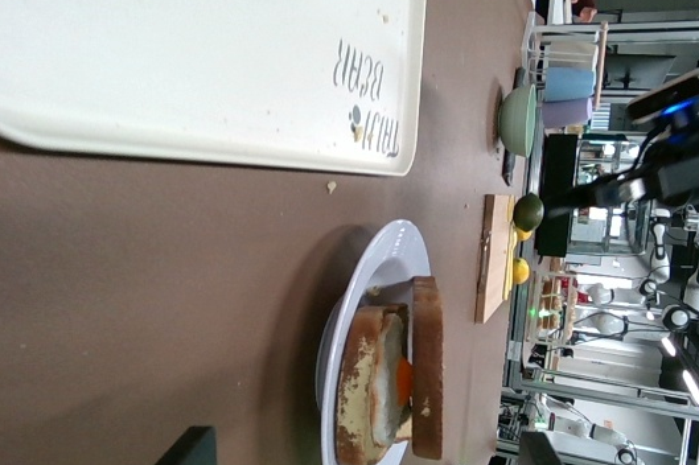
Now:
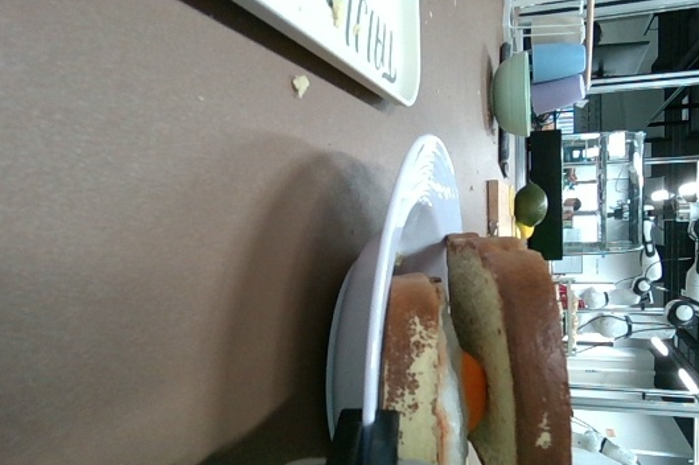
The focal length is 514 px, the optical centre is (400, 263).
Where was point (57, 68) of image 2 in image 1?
[230, 226]
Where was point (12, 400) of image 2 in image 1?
[209, 356]
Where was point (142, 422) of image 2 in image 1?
[245, 369]
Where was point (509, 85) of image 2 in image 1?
[513, 113]
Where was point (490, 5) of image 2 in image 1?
[507, 39]
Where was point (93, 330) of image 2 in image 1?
[232, 330]
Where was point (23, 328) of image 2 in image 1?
[213, 329]
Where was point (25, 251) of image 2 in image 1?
[216, 300]
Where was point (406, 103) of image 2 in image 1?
[400, 175]
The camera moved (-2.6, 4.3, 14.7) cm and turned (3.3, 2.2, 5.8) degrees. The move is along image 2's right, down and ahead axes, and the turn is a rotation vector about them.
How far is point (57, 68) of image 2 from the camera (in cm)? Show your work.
Match in image 1: (230, 226)
Lens distortion: small
Without the rotation = (230, 226) rotated by (-3.3, -2.2, -5.8) degrees = (207, 274)
Parallax in y = 274 − 68 = 206 px
Pixels from centre = 274 − 263 = 11 px
Depth = (focal length × move down − pixels from centre × move ahead) / parallax = (514 × 4.3 − 11 × 14.7) / 206 = (2210.2 − 161.7) / 206 = 2048.5 / 206 = 9.9 cm
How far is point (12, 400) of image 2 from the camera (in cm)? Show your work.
Match in image 1: (209, 356)
Lens distortion: small
Without the rotation = (209, 356) rotated by (-3.3, -2.2, -5.8) degrees = (196, 409)
Parallax in x = 196 − 12 = 184 px
Pixels from centre = 196 − 400 = -204 px
Depth = (focal length × move right − pixels from centre × move ahead) / parallax = (514 × (-2.6) − (-204) × 14.7) / 184 = (-1336.4 − (-2998.8)) / 184 = 1662.4 / 184 = 9.0 cm
